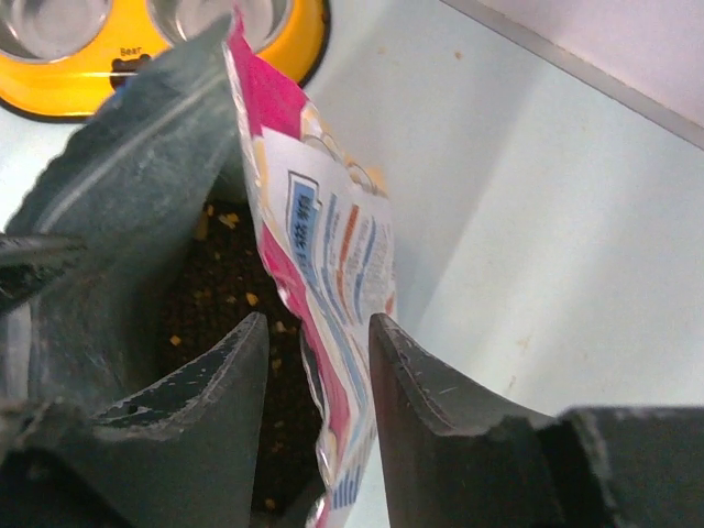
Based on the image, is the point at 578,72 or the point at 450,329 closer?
the point at 450,329

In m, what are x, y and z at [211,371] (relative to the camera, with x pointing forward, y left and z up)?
(0.095, 0.029, -0.022)

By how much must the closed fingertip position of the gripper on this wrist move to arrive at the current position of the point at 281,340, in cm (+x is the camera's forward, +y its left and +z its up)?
(19.2, 4.0, -3.7)

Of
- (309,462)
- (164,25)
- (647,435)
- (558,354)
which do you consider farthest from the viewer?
(558,354)

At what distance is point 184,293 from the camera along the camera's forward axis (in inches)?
13.17

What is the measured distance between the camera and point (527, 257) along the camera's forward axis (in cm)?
48.8

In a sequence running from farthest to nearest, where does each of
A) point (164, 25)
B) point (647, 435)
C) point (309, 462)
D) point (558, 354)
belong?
point (558, 354)
point (164, 25)
point (309, 462)
point (647, 435)

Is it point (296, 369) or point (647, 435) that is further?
point (296, 369)

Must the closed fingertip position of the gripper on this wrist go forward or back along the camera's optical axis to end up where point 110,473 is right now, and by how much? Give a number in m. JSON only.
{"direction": "back", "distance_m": 0.104}

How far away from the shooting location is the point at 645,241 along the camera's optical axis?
0.50 m

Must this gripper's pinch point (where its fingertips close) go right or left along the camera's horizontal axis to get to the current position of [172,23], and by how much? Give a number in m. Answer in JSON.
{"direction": "left", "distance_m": 0.167}

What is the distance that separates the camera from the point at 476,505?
0.06 metres

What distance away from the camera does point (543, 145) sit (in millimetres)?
499

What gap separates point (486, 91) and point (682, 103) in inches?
8.04

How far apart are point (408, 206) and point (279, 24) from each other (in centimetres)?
21.2

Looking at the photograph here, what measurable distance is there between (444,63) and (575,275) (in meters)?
0.25

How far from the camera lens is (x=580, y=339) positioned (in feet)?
1.59

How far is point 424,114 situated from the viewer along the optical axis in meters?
0.49

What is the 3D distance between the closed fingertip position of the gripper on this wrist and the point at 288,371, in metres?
0.20

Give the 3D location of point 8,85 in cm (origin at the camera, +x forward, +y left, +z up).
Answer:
(43.7, 33.7, 17.6)

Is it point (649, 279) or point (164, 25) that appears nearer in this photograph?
point (164, 25)

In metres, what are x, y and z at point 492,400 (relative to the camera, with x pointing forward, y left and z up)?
(0.081, -0.023, -0.023)

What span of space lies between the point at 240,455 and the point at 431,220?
0.41m

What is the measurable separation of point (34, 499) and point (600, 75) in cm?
60.1

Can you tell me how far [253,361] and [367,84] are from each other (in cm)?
43.0

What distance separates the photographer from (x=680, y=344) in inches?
19.47

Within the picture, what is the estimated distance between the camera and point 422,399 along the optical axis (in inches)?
3.20
